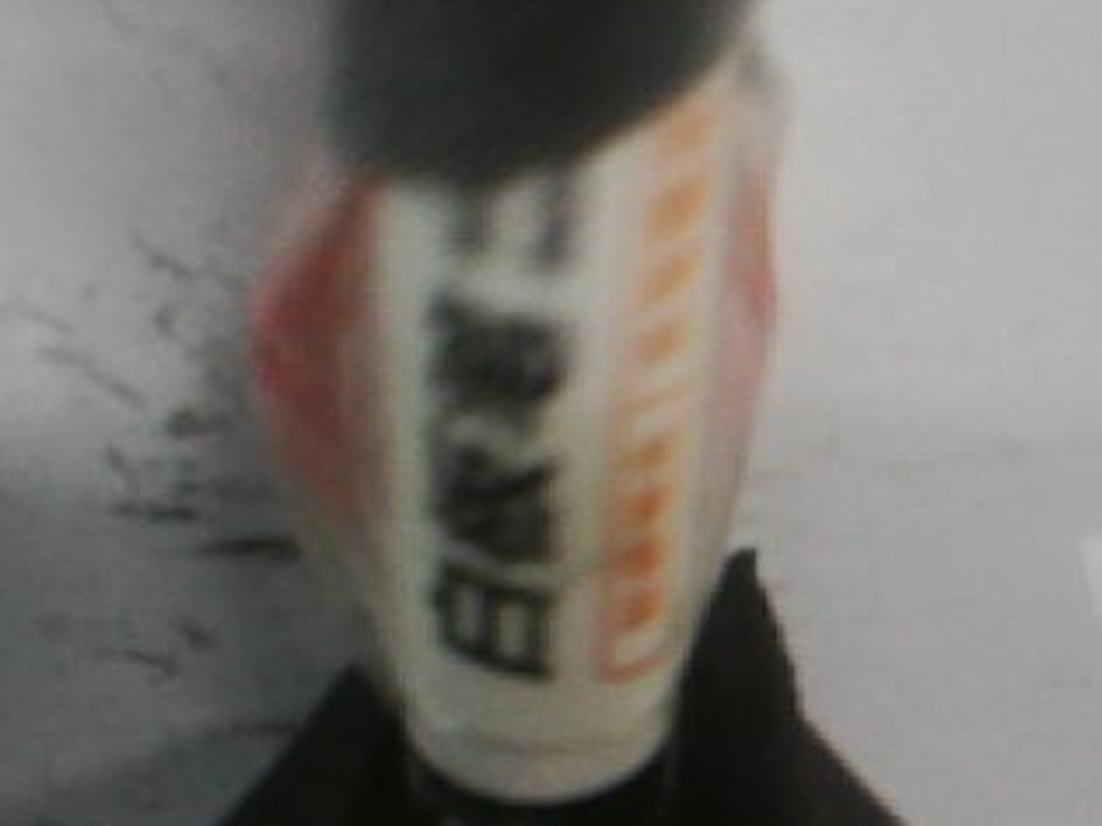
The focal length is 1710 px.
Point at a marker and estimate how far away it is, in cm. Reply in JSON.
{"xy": [516, 285], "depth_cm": 8.1}
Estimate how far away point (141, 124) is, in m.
0.100
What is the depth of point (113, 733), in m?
0.124
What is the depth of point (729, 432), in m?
0.107
